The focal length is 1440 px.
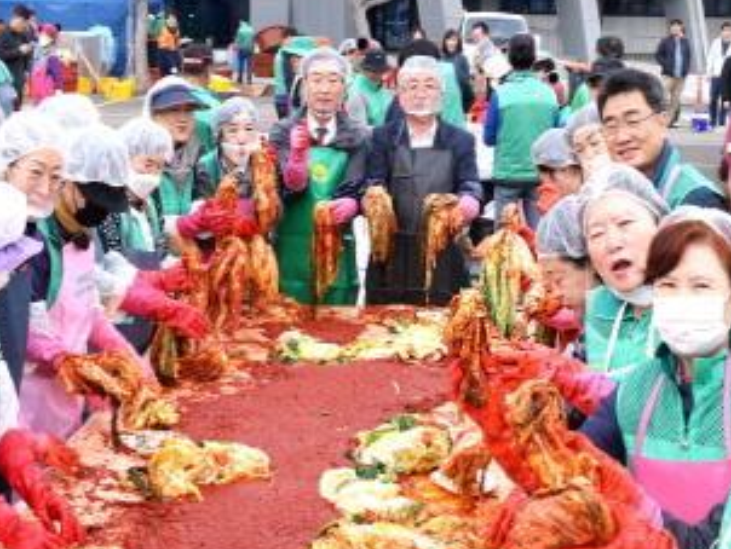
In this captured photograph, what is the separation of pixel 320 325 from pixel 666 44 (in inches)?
808

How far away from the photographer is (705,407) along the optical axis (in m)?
3.36

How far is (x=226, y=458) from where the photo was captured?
4.44 m

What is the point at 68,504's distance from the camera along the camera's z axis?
13.4 feet

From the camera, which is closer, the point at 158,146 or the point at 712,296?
the point at 712,296

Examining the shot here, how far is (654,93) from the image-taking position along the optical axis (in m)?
5.43

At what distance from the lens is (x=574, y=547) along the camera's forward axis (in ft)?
7.91

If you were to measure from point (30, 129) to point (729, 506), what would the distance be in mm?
2681

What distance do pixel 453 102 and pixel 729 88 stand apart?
1325 cm

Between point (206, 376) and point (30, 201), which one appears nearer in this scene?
point (30, 201)

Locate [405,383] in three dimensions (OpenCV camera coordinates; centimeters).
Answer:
(15, 42, 553)

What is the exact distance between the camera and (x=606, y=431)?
3.63 m

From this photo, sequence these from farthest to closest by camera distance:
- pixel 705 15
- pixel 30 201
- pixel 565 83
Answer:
pixel 705 15
pixel 565 83
pixel 30 201

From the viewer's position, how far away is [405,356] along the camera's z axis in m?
5.92

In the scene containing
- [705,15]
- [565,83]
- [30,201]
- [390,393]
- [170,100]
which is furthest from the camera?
[705,15]

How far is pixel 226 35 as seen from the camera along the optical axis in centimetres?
4021

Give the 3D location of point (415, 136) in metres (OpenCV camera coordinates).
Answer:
(0.25, -0.69, 7.23)

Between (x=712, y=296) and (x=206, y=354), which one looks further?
(x=206, y=354)

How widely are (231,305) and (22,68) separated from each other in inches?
538

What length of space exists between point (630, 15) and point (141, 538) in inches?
1574

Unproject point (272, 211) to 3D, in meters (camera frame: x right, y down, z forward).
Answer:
(-0.43, -0.29, 6.77)

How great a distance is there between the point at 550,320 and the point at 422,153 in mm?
2357

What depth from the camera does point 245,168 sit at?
7.08m
